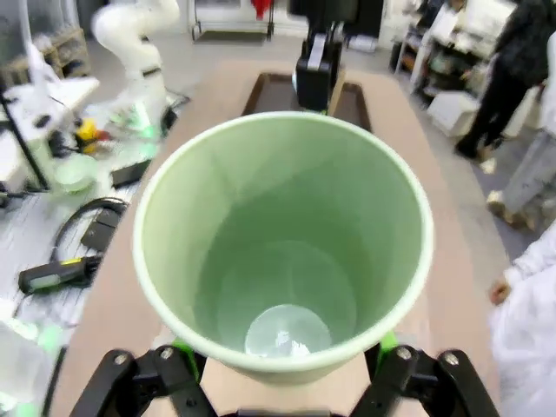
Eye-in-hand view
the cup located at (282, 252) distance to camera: 6.6 inches
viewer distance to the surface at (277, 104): 29.1 inches
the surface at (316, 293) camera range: 7.0 inches
